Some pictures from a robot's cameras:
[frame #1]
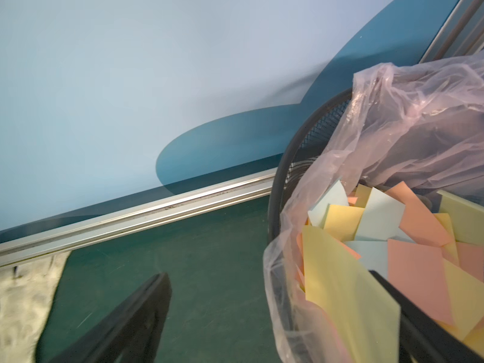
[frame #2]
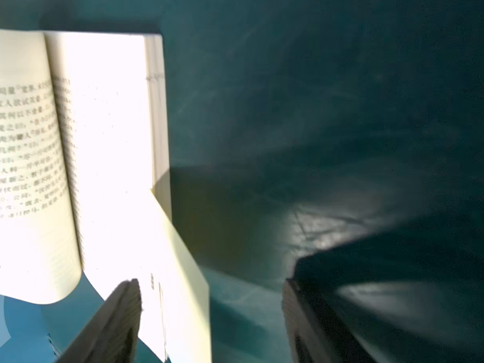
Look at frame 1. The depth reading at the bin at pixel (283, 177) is 5 inches.
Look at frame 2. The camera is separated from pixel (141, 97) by 4 inches.
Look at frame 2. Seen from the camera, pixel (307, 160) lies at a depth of 3 inches.
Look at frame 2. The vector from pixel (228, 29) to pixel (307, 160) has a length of 2 inches.
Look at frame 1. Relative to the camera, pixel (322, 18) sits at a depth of 7 inches.
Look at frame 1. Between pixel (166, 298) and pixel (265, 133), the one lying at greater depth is pixel (265, 133).
